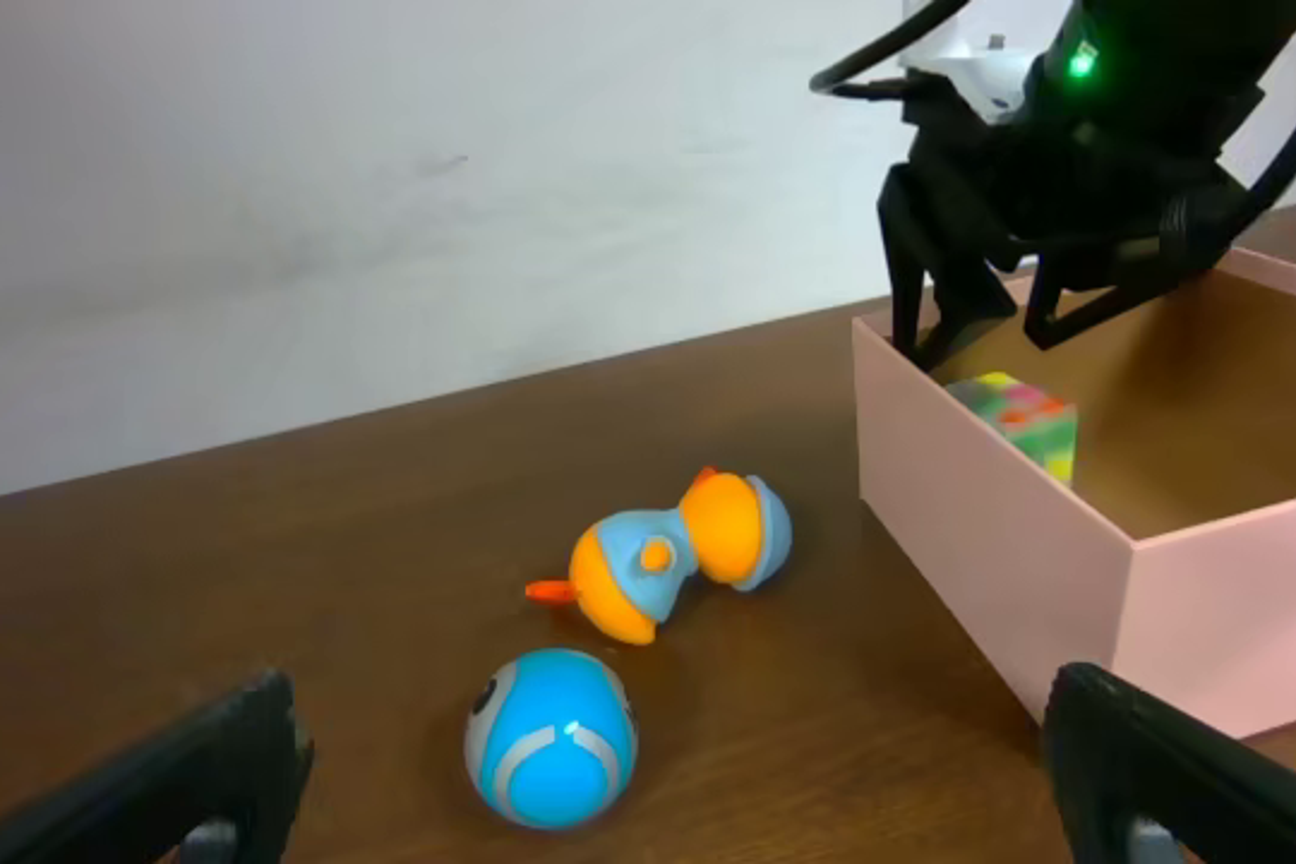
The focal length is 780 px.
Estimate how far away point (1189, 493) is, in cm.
37.4
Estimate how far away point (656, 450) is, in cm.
49.7
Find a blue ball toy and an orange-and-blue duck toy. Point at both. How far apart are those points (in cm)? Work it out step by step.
Blue ball toy: pixel (548, 728), depth ~ 24.9 cm
Orange-and-blue duck toy: pixel (718, 538), depth ~ 34.6 cm
Gap across the image ~ 7.6 cm
Depth gap = 34.6 - 24.9 = 9.7 cm
Total distance = sqrt(gap across the image**2 + depth gap**2) = sqrt(7.6**2 + 9.7**2) = 12.3 cm
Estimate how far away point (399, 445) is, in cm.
55.7
